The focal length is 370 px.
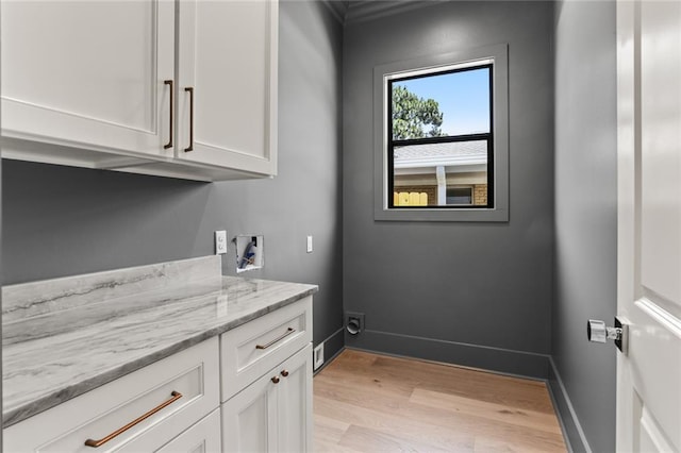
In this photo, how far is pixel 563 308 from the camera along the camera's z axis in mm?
2061

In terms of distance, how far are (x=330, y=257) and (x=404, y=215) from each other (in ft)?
2.17

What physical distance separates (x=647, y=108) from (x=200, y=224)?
1.55 meters

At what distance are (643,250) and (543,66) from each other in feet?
7.25

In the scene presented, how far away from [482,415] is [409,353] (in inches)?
32.4

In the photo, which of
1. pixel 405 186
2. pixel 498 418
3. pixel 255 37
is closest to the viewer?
pixel 255 37

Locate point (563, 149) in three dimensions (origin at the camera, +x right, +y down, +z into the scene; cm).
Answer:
(126, -43, 210)

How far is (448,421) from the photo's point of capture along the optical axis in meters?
2.03

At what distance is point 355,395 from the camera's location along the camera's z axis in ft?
7.58

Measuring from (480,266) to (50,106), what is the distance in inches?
100

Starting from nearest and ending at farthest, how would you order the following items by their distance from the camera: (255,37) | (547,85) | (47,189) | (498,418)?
(47,189)
(255,37)
(498,418)
(547,85)

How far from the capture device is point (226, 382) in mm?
1036

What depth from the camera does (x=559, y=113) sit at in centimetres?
223

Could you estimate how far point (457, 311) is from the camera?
2.75m

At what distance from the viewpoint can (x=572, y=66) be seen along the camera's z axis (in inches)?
71.9

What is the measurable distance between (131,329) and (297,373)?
25.1 inches

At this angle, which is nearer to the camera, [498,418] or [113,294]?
[113,294]

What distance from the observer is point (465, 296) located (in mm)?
2727

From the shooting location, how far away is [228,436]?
1.04 meters

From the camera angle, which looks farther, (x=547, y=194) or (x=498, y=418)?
(x=547, y=194)

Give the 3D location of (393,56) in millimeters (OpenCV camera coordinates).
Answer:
(412, -1327, 2912)

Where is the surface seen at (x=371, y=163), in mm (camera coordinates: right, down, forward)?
(252, -507, 2984)
